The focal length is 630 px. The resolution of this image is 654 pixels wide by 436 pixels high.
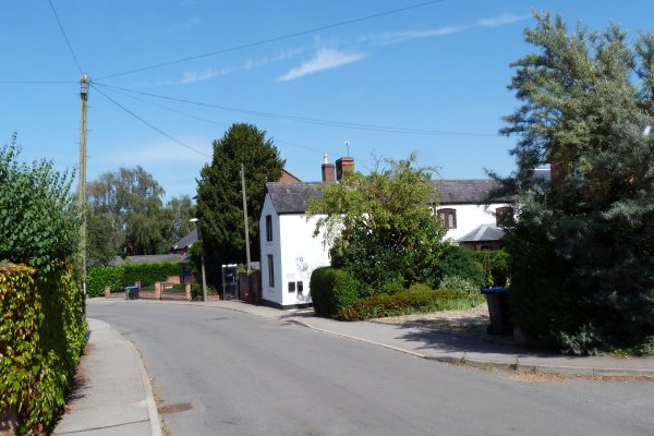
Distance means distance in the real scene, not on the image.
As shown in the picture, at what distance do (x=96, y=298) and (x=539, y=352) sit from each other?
49.1 meters

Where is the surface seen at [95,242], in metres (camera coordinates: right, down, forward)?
(-20.01, 2.12, 54.69)

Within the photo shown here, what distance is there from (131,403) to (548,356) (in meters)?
7.51

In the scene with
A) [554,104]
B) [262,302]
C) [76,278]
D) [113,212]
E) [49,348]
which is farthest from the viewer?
[113,212]

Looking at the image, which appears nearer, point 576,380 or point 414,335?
point 576,380

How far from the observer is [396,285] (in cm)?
2300

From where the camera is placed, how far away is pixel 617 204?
1070 cm

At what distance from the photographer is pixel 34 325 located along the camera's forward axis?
7.55 metres

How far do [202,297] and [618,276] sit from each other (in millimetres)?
34296

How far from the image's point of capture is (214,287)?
43.2 metres

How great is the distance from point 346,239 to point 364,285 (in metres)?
1.91

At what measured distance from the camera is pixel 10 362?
6.79 meters

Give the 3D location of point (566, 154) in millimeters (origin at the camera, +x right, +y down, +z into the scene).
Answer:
(4450, -1186, 11773)

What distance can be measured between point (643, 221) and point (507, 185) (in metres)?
2.68

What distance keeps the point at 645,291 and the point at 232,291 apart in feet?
106

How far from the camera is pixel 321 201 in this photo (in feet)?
79.9

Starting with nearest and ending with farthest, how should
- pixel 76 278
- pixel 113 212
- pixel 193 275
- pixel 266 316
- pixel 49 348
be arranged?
pixel 49 348, pixel 76 278, pixel 266 316, pixel 193 275, pixel 113 212

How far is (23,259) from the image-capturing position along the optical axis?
8711 mm

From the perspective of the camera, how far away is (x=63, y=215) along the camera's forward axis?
32.5 feet

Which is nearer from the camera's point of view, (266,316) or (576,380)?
(576,380)

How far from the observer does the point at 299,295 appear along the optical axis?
3120cm

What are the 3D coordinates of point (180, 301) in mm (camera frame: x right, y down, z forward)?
(-10025, 5702, 43281)
